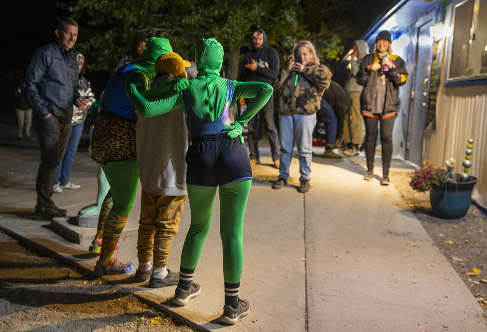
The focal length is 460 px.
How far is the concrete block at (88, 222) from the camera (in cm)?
461.3
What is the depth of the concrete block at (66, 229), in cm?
465.0
